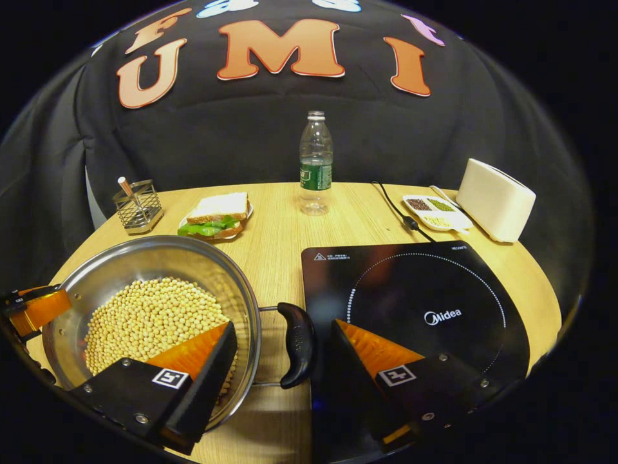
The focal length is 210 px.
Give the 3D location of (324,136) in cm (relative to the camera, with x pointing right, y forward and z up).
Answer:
(3.4, 34.3, 19.9)

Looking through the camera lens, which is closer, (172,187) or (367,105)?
(367,105)

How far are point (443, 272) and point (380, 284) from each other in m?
0.095

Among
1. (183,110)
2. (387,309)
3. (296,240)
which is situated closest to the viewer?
(387,309)

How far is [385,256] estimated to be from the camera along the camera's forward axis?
242mm

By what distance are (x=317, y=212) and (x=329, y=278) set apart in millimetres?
245

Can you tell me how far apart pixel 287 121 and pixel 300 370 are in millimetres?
631

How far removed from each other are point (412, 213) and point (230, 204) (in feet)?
1.347

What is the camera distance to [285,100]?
0.478m

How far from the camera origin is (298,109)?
50.1 centimetres

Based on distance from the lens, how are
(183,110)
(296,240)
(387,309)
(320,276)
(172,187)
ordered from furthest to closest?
(172,187), (183,110), (296,240), (320,276), (387,309)

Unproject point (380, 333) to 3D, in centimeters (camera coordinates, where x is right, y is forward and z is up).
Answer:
(6.6, 15.2, -9.8)

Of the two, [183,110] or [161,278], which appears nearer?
[161,278]

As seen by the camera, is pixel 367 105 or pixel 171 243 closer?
pixel 171 243

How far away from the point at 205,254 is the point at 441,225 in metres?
0.436

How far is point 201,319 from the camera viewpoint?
0.184 metres

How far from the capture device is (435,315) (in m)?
0.162

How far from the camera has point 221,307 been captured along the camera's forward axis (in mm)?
200

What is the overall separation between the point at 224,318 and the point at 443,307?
23.5cm

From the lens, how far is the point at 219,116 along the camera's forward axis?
479 mm

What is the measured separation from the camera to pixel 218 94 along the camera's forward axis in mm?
428

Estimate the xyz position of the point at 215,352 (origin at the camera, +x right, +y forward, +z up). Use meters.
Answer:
(-0.051, 0.089, -0.079)

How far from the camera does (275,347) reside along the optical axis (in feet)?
0.600
